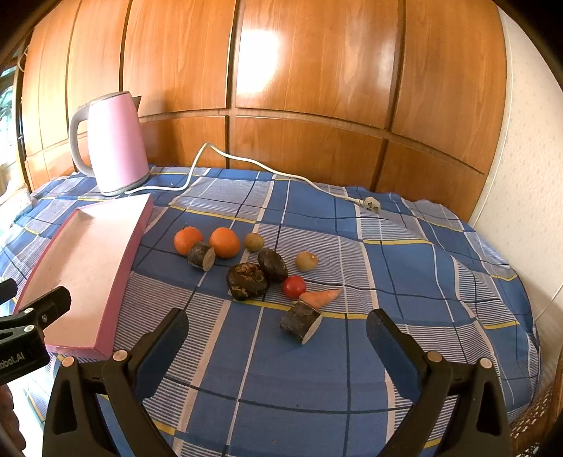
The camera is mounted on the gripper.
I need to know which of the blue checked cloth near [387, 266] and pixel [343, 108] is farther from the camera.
pixel [343, 108]
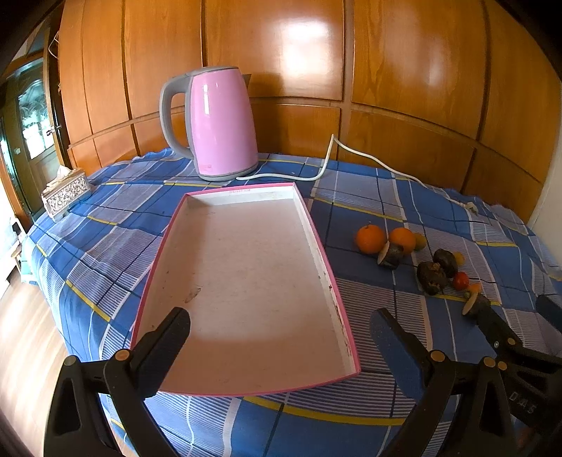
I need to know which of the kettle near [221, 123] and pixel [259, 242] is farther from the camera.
kettle near [221, 123]
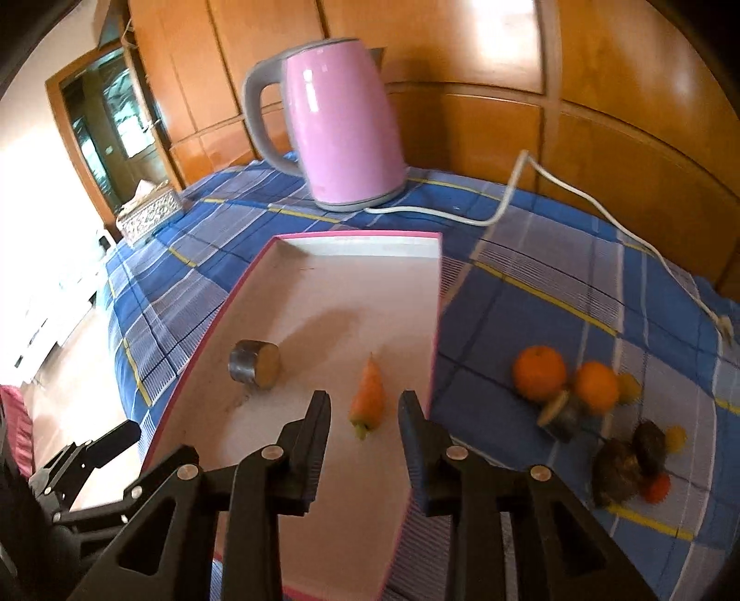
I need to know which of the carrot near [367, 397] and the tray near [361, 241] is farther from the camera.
tray
